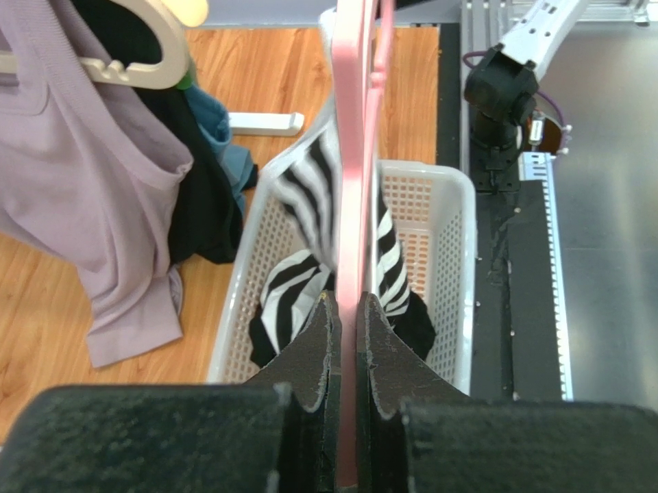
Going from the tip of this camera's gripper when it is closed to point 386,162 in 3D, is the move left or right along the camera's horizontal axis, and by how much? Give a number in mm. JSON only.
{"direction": "right", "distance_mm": 64}

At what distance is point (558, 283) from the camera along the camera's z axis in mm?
560

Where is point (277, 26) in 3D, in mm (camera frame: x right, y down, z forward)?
(-97, -413, 842)

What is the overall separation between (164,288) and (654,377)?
2.045 feet

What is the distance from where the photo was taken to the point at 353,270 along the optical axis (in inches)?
5.02

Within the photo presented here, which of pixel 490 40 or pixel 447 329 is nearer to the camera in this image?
pixel 447 329

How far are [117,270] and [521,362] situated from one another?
0.495 metres

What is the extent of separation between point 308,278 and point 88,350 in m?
0.329

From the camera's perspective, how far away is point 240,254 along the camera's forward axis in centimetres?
52.3

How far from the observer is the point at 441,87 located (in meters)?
0.743

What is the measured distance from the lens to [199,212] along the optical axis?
504mm

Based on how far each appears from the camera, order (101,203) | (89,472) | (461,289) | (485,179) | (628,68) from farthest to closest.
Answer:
(628,68) → (485,179) → (461,289) → (101,203) → (89,472)

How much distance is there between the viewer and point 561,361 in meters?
0.519

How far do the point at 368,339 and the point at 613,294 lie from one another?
22.33 inches

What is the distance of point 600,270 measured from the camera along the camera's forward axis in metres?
0.559

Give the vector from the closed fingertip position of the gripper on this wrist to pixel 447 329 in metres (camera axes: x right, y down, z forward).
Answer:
(0.127, 0.074, 0.350)

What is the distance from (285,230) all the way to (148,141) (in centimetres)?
23.0

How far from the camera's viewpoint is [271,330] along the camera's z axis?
1.598ft

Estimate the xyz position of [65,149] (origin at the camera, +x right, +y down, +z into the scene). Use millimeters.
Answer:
(-244, -90, 424)

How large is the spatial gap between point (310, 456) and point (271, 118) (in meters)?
0.712

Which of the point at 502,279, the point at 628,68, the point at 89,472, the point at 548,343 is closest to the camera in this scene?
the point at 89,472

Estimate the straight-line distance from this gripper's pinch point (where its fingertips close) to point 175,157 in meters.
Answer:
0.341

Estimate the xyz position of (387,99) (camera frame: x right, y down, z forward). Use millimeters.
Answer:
(97, -242, 731)

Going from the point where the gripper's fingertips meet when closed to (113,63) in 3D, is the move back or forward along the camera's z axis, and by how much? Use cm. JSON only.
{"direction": "forward", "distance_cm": 17.6}

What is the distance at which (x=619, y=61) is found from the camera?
0.696 m

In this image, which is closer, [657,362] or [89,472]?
[89,472]

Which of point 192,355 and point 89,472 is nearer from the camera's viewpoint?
point 89,472
